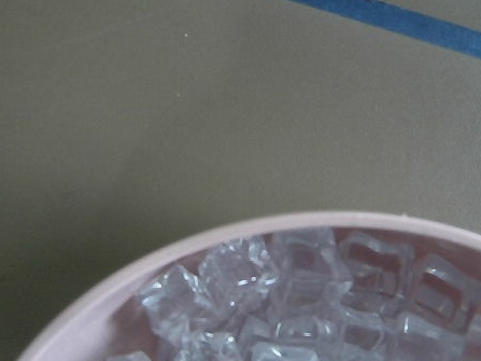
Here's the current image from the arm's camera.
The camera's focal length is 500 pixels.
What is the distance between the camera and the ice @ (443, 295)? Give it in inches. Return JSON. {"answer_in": 6.7}
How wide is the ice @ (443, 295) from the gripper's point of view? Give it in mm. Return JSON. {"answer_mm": 23}
